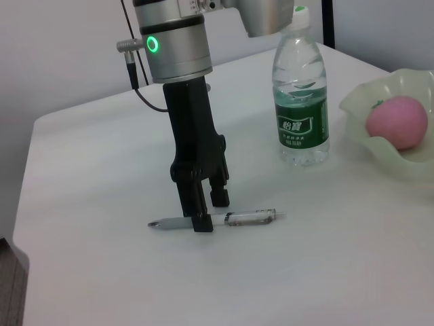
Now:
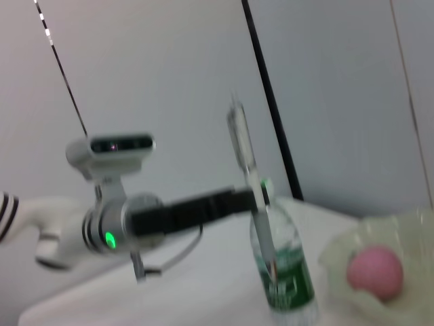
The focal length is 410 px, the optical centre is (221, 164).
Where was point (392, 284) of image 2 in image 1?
[411, 137]
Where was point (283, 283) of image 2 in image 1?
[299, 121]
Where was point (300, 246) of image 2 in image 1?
[324, 87]
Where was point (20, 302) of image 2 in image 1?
[37, 109]
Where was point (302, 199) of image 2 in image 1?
[333, 47]
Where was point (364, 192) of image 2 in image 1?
[405, 43]
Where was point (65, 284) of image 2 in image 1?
[81, 98]
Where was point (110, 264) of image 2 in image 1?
[127, 86]
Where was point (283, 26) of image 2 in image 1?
out of view
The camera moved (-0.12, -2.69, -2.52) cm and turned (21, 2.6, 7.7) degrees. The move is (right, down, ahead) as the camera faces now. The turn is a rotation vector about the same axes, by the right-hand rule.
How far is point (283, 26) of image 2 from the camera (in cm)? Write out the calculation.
Same point in image 1: out of view, so can't triangulate
Depth ≈ 80.7 cm
